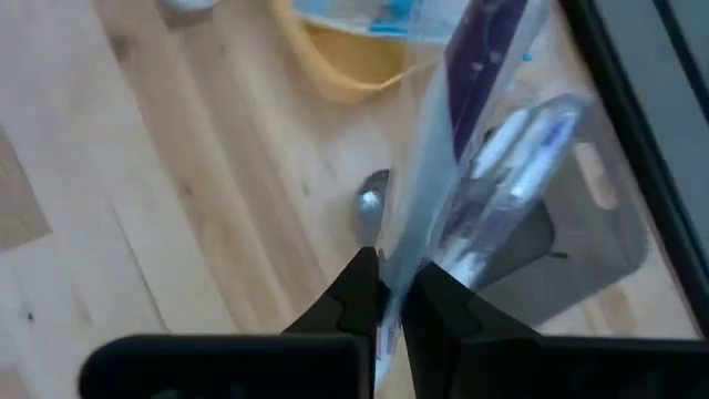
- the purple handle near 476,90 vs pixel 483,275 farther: Pixel 483,275
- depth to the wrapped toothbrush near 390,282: 85 mm
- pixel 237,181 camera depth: 286 mm
